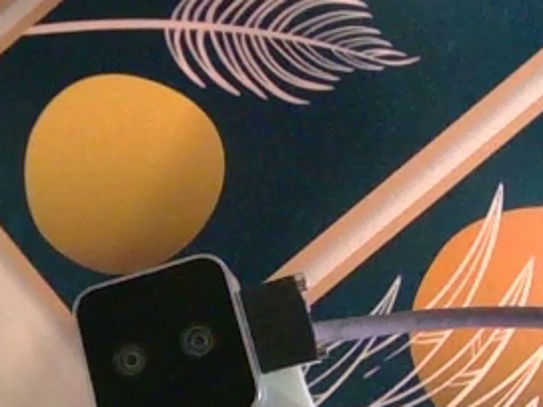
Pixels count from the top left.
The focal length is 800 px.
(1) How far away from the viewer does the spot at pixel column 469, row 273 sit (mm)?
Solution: 712mm
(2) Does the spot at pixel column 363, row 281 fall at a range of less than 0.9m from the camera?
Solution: Yes
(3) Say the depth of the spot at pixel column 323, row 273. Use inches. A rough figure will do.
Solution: 28in
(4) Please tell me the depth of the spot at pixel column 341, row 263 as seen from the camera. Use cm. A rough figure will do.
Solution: 71cm
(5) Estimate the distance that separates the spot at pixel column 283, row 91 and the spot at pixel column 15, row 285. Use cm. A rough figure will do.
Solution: 30cm
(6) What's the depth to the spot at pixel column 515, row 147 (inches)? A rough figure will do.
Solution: 28in
